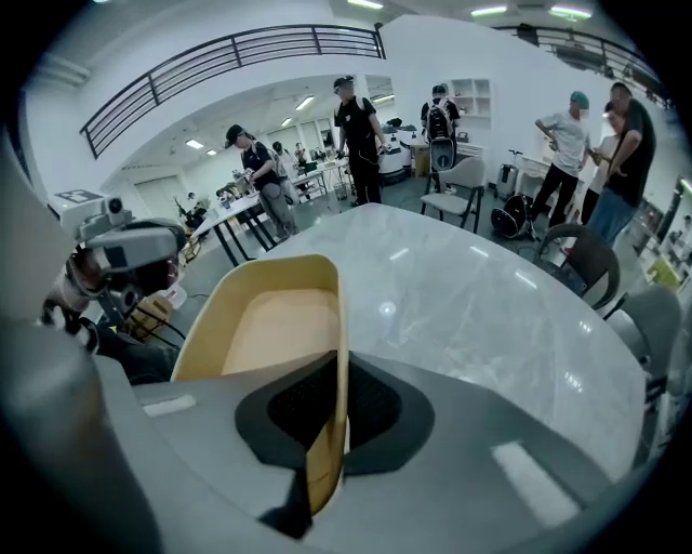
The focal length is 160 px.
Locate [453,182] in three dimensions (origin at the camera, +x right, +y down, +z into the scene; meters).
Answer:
(0.969, -0.782, 1.165)

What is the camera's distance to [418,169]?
8.939ft

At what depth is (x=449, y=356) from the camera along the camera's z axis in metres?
0.215

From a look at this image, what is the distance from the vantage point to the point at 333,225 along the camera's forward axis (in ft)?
1.946

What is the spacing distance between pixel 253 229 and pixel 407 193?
232.1cm

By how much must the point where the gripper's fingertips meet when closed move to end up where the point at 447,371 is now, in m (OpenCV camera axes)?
(0.165, 0.099, 0.094)

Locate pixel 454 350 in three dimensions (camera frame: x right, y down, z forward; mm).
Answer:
(181, 127, 219)

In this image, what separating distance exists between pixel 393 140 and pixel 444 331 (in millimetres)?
3334

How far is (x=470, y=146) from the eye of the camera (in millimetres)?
1773

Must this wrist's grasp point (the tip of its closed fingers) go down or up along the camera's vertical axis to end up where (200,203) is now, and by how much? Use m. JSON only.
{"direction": "up", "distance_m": 0.630}

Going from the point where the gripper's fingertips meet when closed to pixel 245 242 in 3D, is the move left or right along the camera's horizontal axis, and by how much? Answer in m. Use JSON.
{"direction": "left", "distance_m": 1.602}

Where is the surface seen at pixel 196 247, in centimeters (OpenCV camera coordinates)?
(-390.4, -64.8, 346.9)

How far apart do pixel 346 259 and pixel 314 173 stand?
3146mm

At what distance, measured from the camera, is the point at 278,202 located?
1.712 metres

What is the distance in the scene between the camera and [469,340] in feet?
0.727

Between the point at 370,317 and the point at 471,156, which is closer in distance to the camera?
the point at 370,317

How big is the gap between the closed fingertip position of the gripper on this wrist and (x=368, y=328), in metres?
0.195

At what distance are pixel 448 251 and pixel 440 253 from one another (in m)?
0.024

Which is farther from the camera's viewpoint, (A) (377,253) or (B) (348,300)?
(A) (377,253)

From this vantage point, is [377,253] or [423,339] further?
[377,253]

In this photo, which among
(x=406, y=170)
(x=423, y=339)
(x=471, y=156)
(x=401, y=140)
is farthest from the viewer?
(x=406, y=170)

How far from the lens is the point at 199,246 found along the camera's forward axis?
3.560 meters

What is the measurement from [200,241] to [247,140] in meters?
4.038

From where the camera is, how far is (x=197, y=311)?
153.2cm

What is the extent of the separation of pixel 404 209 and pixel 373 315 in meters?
2.104

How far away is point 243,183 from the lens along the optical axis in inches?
58.19

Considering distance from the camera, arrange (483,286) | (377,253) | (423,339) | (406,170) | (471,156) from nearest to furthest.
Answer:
(423,339) → (483,286) → (377,253) → (471,156) → (406,170)
